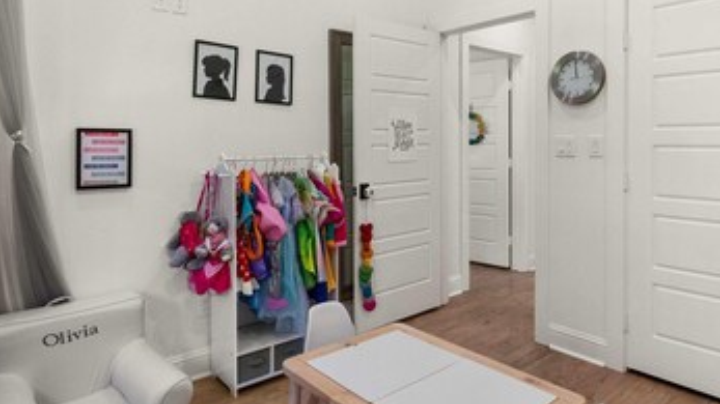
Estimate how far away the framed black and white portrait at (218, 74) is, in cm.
296.1
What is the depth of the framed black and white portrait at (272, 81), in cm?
322.1
